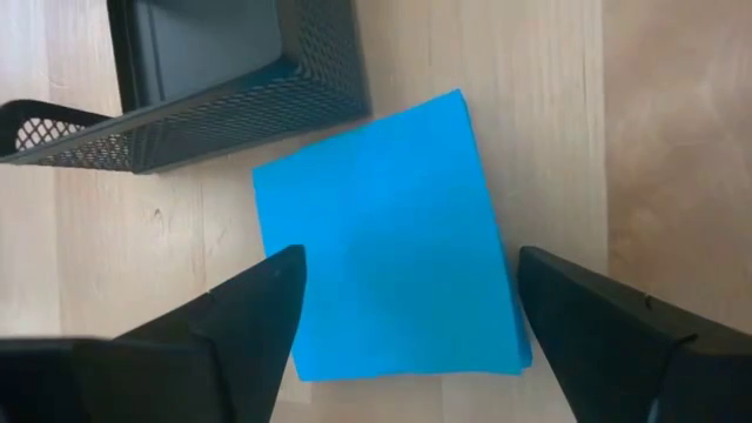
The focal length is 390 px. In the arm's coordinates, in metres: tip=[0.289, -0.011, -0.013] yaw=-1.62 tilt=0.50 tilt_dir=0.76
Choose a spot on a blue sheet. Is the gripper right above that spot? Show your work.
Blue sheet: pixel (374, 197)
Going straight down, the gripper lands at: (412, 278)
Gap right in the picture ~ -0.010 m
Gap up in the picture ~ 0.023 m
Picture right, in the arm's axes = (cos(yaw), sin(yaw)) = (cos(-1.62), sin(-1.62)) = (-0.049, -0.999)
Picture up, in the arm's axes = (-sin(yaw), cos(yaw)) = (0.999, -0.049)
Move = gap right * picture right + gap up * picture up = -0.010 * (-0.049, -0.999) + 0.023 * (0.999, -0.049) = (0.023, 0.009) m
New position = tip + move = (0.289, -0.011) + (0.023, 0.009) = (0.312, -0.002) m
Distance to move = sqrt(0.023**2 + 0.009**2) = 0.025 m
Lined up (within 0.02 m)? 0.025 >= 0.02, so no
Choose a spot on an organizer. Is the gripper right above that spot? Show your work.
Organizer: pixel (241, 76)
Going straight down, the gripper lands at: (412, 278)
Gap right in the picture ~ -0.022 m
Gap up in the picture ~ 0.046 m
Picture right, in the arm's axes = (cos(yaw), sin(yaw)) = (cos(-1.62), sin(-1.62)) = (-0.049, -0.999)
Picture up, in the arm's axes = (-sin(yaw), cos(yaw)) = (0.999, -0.049)
Move = gap right * picture right + gap up * picture up = -0.022 * (-0.049, -0.999) + 0.046 * (0.999, -0.049) = (0.047, 0.020) m
New position = tip + move = (0.289, -0.011) + (0.047, 0.020) = (0.336, 0.009) m
Distance to move = sqrt(0.047**2 + 0.020**2) = 0.051 m
Lined up (within 0.02 m)? 0.051 >= 0.02, so no
